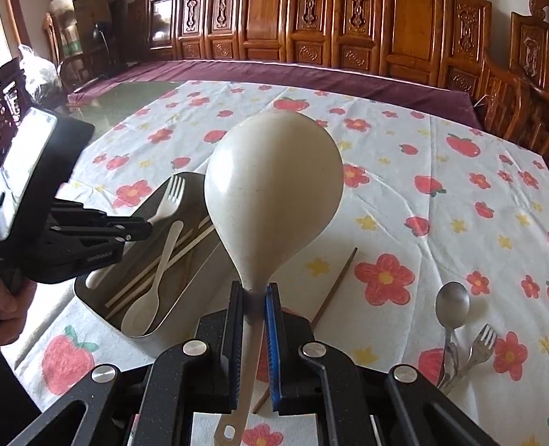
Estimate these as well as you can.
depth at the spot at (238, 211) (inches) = 3.9
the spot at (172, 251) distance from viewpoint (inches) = 13.3
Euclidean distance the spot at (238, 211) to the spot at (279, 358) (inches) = 1.9
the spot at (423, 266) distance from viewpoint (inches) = 12.1
